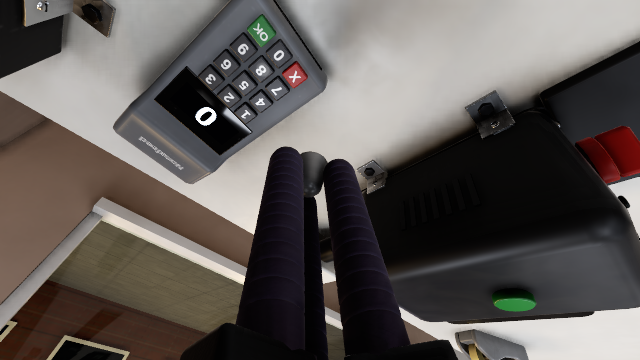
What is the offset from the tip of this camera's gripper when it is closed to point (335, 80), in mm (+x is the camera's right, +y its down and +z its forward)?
(19, -75, 57)

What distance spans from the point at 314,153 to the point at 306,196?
2.4cm

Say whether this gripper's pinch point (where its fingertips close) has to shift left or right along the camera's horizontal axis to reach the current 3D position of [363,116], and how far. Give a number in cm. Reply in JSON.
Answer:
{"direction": "right", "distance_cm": 4.4}

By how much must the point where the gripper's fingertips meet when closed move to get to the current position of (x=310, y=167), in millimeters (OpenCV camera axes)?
(1, -3, -11)

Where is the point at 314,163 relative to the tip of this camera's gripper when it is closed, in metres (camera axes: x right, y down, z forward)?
(0.003, -0.005, -0.009)

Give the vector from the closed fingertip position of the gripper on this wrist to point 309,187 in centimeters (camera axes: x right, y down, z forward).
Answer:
(0.1, 0.8, -1.5)

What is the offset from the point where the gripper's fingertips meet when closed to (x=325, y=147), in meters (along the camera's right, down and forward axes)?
(0.012, -0.028, 0.108)

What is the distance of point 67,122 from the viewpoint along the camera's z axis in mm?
286

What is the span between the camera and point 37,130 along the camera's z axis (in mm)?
1151

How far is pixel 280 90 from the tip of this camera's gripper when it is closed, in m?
0.076

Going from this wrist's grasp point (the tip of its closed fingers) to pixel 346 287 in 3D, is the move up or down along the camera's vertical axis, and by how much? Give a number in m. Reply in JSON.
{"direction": "down", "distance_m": 0.035}

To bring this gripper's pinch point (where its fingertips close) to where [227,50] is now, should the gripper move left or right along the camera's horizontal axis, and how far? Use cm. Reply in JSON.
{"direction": "left", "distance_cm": 5.5}

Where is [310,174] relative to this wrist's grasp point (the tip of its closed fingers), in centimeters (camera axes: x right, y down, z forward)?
(0.1, 0.1, -1.4)

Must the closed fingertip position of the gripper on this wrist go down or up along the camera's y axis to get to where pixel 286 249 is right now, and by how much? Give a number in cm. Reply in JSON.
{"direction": "down", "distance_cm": 2.4}

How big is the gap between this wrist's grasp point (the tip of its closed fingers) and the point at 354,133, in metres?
0.106

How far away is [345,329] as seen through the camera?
0.066m

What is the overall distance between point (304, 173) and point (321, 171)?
0.034ft

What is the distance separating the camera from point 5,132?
101.3 cm

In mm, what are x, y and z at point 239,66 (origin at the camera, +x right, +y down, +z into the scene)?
(-55, -77, 171)
